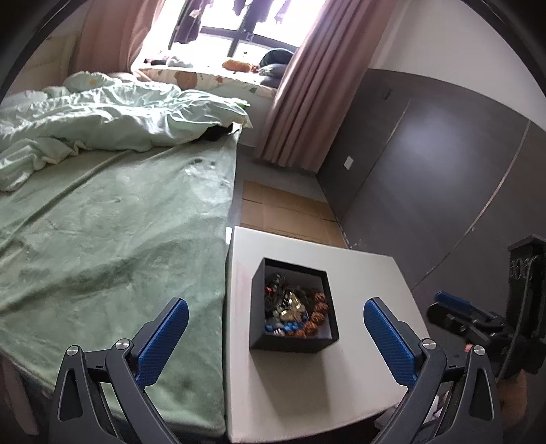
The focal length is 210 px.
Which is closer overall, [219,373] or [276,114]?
[219,373]

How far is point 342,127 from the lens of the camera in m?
1.556

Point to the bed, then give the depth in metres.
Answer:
(112, 239), 0.274 metres

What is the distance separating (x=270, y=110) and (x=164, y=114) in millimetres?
1126

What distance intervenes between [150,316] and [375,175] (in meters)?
1.291

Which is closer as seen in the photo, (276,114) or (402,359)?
(402,359)

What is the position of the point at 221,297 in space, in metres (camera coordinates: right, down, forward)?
(-0.079, 0.090, 0.301)

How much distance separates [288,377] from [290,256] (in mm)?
227

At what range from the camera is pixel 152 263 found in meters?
0.280

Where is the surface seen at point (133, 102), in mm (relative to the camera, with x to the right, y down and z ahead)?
(-683, -652, 686)

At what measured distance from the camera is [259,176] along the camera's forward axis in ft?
5.180

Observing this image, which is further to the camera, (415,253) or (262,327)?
(415,253)

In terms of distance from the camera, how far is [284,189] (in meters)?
1.559

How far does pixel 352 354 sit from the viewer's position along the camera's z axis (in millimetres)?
288

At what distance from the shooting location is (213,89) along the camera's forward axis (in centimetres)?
132.1

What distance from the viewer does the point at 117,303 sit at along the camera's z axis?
215 millimetres

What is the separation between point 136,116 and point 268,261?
0.592m

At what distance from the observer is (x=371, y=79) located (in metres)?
1.188
